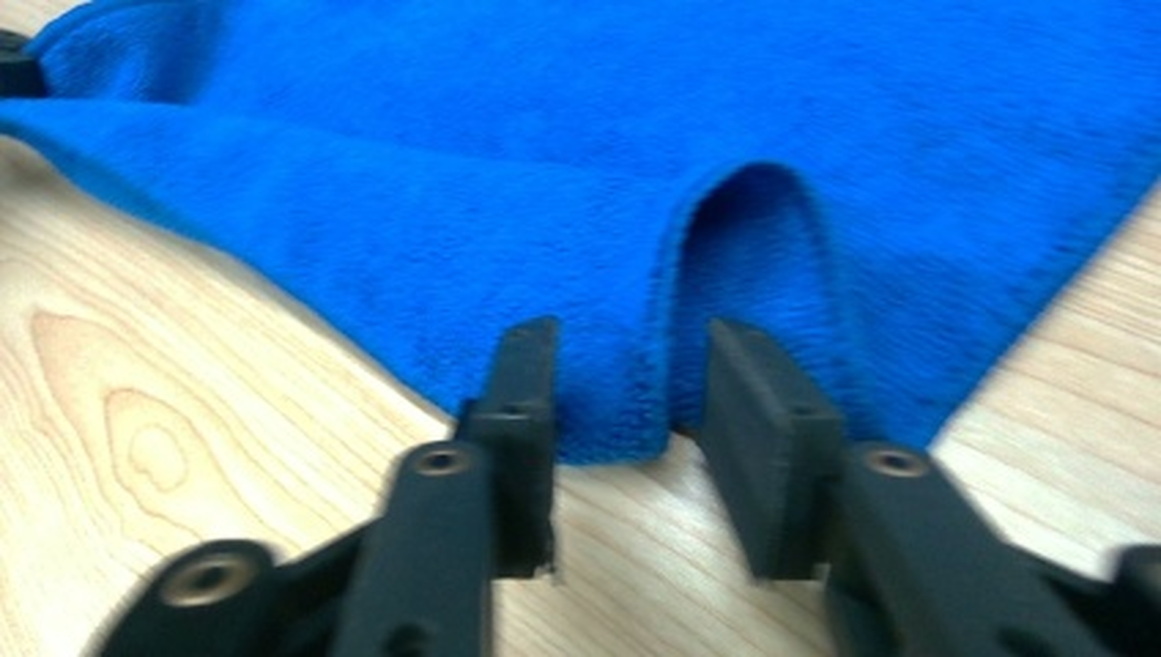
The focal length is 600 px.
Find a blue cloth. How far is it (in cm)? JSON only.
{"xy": [844, 171], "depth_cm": 11.6}
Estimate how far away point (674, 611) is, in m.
0.105
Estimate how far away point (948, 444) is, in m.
0.098
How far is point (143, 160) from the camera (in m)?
0.175
